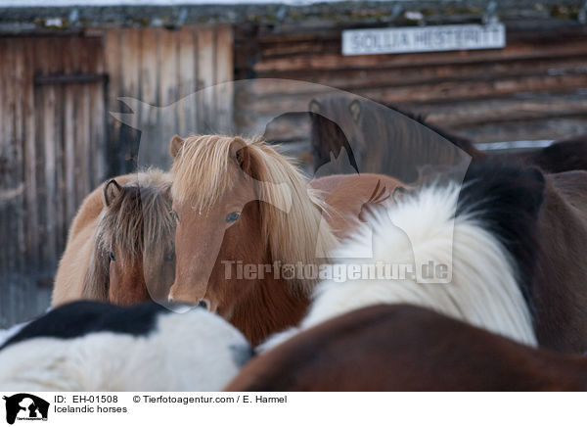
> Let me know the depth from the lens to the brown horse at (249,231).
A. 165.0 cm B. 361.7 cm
B. 361.7 cm
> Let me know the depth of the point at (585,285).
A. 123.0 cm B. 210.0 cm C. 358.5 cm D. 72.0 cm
C. 358.5 cm
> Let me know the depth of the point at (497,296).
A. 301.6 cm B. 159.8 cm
A. 301.6 cm
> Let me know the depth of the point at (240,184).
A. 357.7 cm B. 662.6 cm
A. 357.7 cm
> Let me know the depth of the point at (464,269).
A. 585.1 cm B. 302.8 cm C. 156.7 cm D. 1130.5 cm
B. 302.8 cm
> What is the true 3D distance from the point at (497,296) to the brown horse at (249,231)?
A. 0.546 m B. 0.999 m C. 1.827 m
B. 0.999 m
